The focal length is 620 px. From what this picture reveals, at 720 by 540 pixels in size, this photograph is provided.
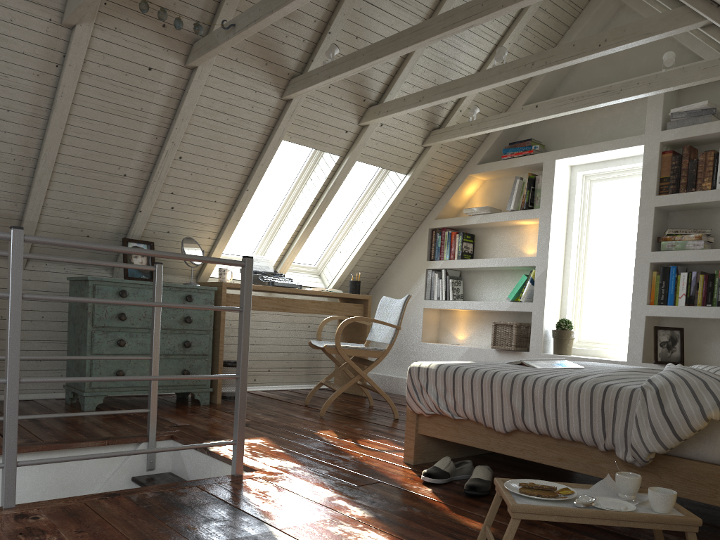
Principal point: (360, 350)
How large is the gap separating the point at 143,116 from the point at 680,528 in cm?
318

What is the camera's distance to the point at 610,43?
8.98ft

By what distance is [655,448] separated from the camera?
177cm

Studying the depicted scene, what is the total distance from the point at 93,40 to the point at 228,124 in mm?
854

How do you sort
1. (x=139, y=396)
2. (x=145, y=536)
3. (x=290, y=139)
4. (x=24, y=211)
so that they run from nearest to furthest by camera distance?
(x=145, y=536)
(x=24, y=211)
(x=290, y=139)
(x=139, y=396)

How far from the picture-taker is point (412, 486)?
2315 millimetres

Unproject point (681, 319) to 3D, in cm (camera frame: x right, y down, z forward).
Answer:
(196, -19, 377)

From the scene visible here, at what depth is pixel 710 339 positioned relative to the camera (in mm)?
3652

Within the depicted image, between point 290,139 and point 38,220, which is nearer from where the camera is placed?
point 38,220

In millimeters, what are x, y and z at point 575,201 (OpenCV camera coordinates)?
(1503, -1039, 4313)

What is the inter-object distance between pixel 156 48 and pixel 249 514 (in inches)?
95.9

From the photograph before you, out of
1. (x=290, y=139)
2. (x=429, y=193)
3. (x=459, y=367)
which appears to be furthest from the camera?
(x=429, y=193)

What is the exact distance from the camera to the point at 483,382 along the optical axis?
2332 millimetres

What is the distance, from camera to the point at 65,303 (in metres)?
3.93

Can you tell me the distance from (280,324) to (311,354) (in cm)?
41

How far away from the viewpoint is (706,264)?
12.0 ft

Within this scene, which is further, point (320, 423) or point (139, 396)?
point (139, 396)

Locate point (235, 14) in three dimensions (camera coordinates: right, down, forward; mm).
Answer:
(-630, -1697, 3122)

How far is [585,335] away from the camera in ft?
14.5

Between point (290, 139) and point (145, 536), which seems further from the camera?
point (290, 139)

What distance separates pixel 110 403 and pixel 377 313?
184 cm

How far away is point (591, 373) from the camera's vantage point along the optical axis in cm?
225

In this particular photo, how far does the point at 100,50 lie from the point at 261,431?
6.65 feet
